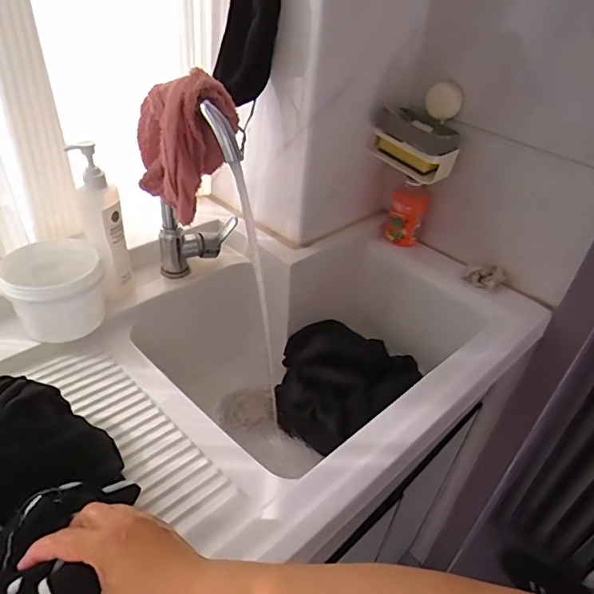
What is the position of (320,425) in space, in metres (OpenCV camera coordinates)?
(0.033, 0.179, 0.683)

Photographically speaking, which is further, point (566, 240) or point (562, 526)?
point (562, 526)

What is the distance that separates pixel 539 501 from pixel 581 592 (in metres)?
0.223

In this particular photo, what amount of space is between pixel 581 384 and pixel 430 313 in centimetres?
64.1

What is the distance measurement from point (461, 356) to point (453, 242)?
1.033 feet

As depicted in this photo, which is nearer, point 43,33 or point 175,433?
point 175,433

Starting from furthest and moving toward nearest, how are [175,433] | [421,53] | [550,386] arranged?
[550,386], [421,53], [175,433]

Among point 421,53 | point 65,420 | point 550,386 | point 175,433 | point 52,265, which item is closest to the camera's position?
point 65,420

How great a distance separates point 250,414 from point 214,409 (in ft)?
0.193

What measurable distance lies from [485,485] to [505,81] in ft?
3.633

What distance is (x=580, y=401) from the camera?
1.258 metres

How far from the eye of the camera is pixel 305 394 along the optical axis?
0.728m

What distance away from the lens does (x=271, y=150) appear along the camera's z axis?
0.819 meters

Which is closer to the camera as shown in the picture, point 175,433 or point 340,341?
point 175,433

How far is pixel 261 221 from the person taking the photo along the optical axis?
0.890 meters

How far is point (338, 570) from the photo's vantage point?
35.5 cm

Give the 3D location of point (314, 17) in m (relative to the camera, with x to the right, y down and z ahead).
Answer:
(0.025, -0.391, 0.686)

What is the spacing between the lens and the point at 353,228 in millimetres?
878

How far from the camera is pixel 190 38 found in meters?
0.805

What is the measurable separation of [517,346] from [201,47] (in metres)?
0.689

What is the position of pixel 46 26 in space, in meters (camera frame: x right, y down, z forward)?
(-0.432, -0.466, 0.845)

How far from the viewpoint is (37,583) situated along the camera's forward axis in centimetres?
35.4

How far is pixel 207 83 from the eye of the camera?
59.8 centimetres
